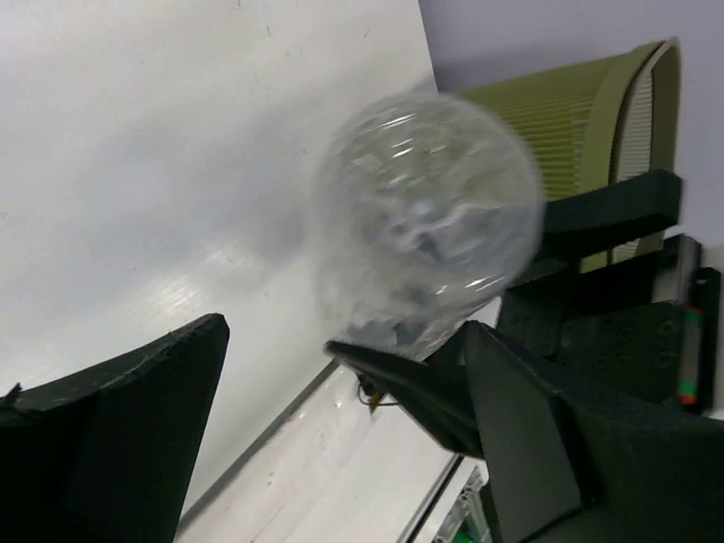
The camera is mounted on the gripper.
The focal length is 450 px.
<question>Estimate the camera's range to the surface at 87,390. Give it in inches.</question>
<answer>3.2 in.</answer>
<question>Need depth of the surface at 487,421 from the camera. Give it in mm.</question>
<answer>123 mm.</answer>
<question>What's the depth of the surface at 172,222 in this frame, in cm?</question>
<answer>39.2 cm.</answer>
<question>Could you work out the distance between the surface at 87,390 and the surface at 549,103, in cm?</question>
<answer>40.8 cm.</answer>
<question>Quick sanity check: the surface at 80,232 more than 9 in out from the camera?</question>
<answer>Yes.</answer>
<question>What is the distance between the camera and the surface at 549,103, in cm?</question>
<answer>38.4 cm.</answer>
